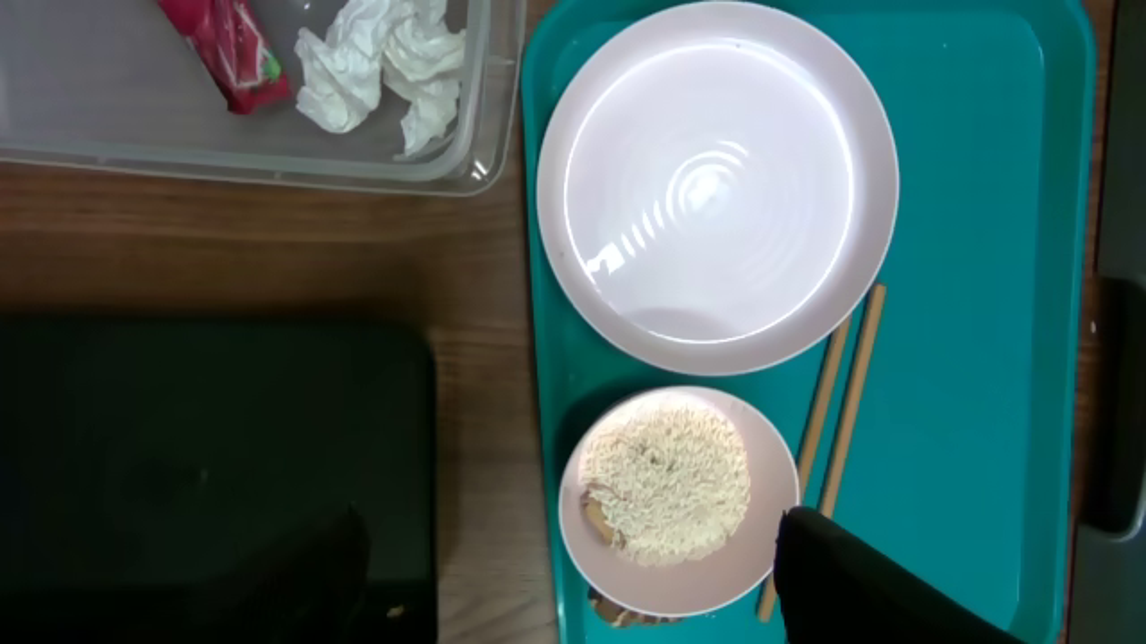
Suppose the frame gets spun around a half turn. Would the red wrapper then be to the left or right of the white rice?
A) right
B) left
A) right
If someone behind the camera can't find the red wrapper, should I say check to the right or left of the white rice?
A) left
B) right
A) left
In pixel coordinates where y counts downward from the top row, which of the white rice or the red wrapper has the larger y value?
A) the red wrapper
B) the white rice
B) the white rice
